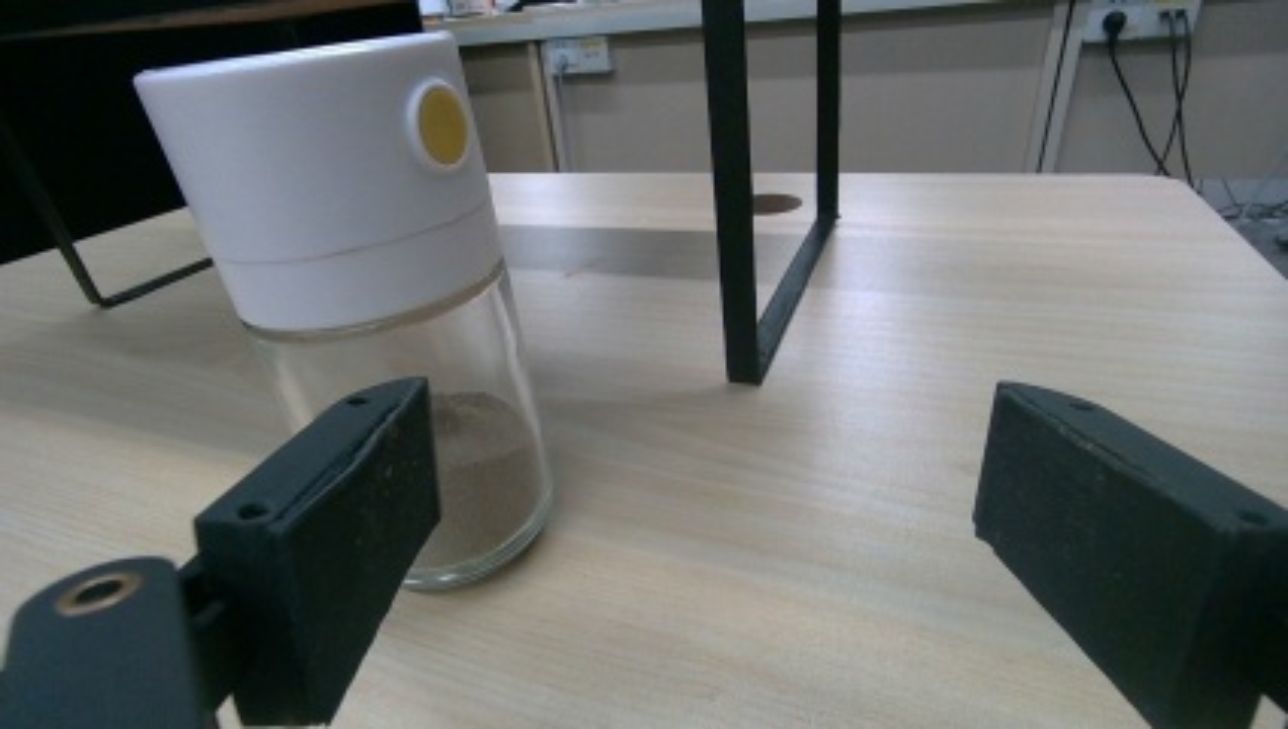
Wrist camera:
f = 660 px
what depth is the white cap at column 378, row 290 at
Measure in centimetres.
Roughly 16.9 centimetres.
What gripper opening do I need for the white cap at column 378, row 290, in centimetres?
Roughly 7.2 centimetres.
